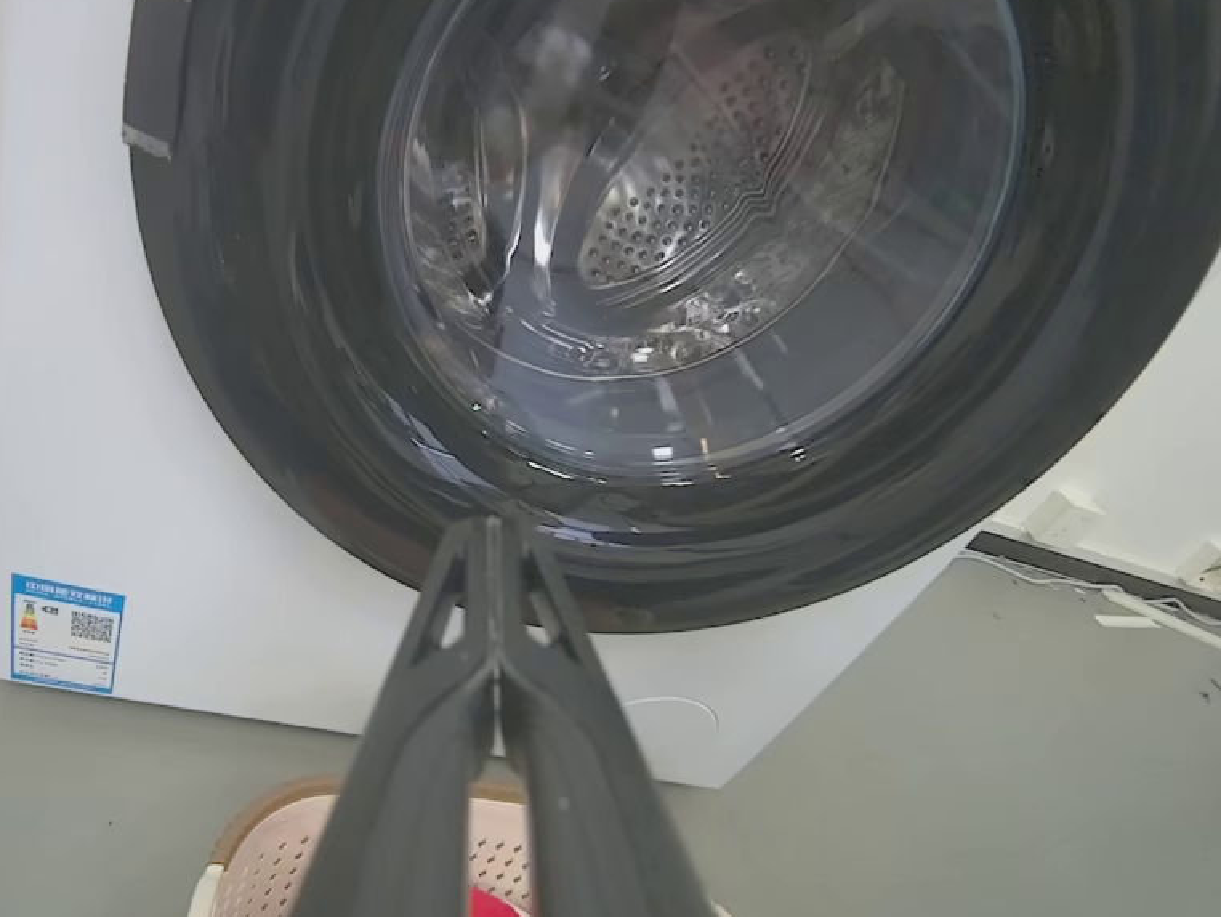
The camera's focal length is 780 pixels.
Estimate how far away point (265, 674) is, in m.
0.536
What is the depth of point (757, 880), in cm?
63.5
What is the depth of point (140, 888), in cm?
47.6
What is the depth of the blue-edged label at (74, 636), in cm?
48.1
